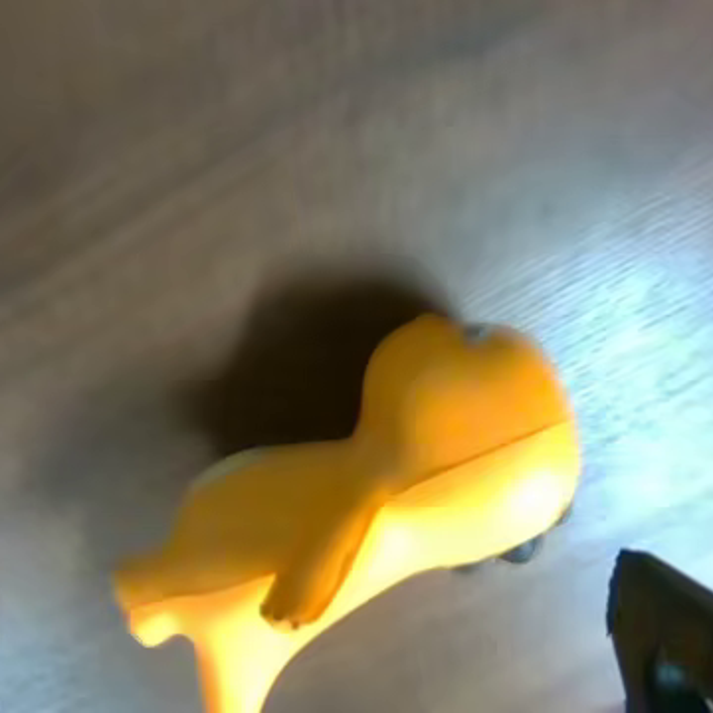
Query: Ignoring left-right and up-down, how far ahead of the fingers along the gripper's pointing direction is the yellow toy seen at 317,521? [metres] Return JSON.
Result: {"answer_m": 0.063}
